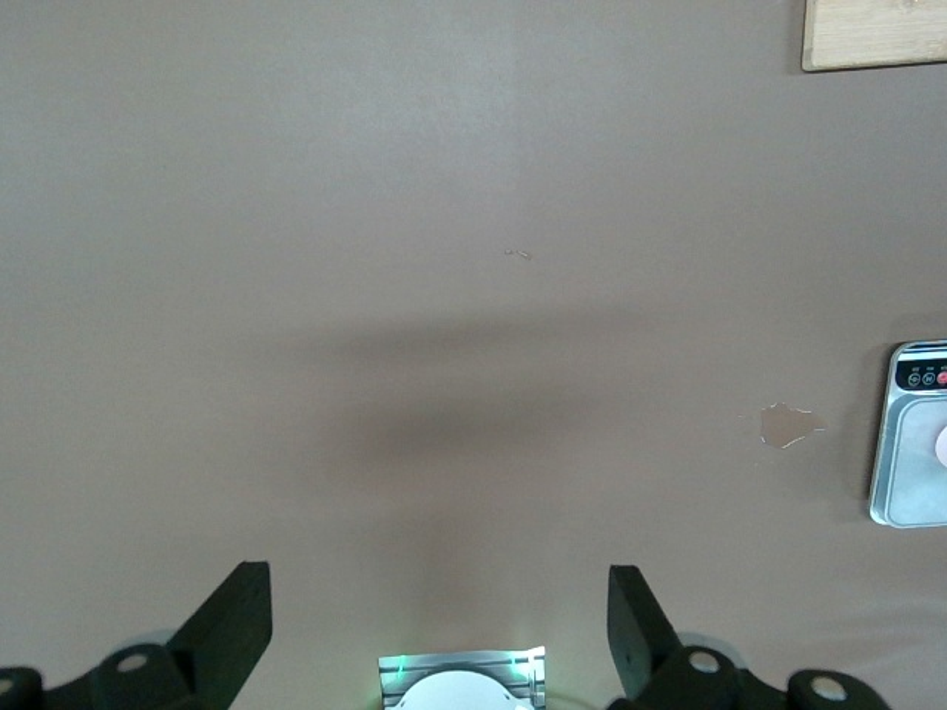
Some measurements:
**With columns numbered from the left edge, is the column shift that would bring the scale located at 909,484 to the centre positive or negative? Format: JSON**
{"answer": "negative"}

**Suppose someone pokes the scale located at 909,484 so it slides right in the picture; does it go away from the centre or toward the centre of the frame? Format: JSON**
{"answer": "away from the centre"}

